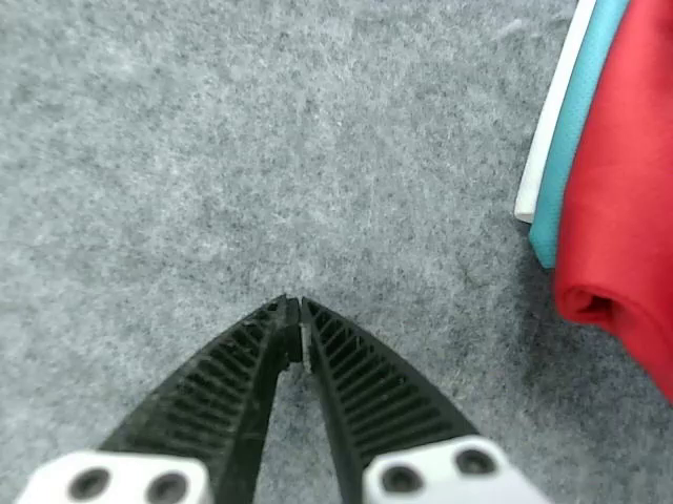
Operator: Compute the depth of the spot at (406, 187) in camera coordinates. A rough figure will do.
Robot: 15 cm
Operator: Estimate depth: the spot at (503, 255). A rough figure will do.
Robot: 15 cm
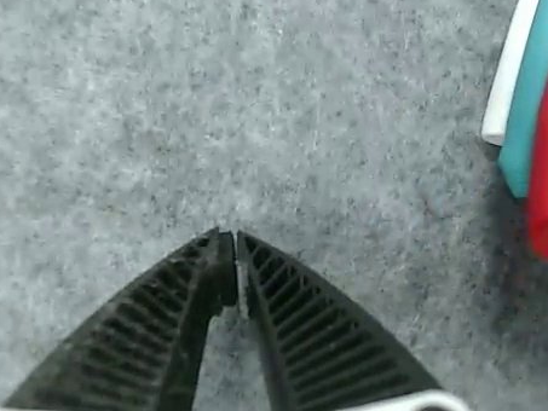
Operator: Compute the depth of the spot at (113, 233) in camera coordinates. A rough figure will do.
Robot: 14 cm
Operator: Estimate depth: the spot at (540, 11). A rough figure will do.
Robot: 13 cm
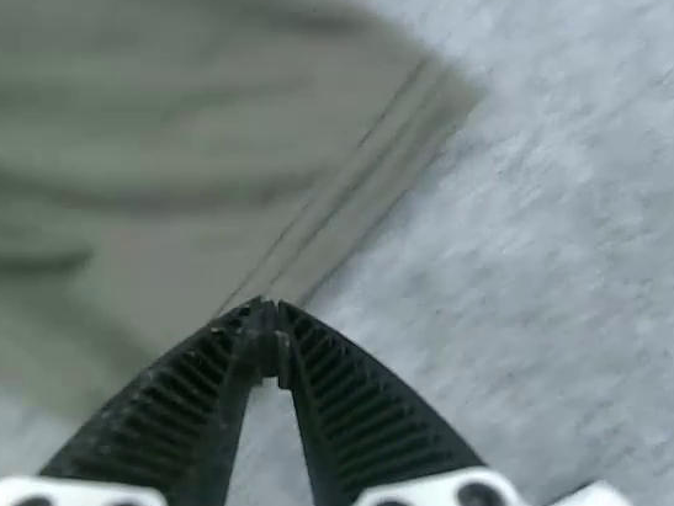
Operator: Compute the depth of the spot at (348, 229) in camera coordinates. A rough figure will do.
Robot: 19 cm
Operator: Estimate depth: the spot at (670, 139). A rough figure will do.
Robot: 20 cm
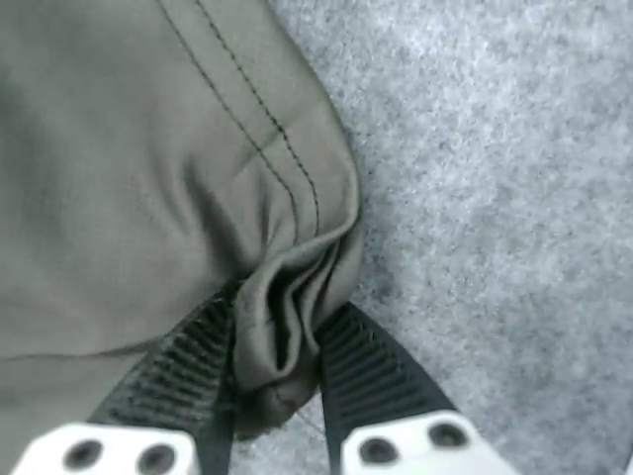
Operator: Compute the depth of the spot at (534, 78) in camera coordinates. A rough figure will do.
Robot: 12 cm
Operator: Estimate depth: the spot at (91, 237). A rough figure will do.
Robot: 12 cm
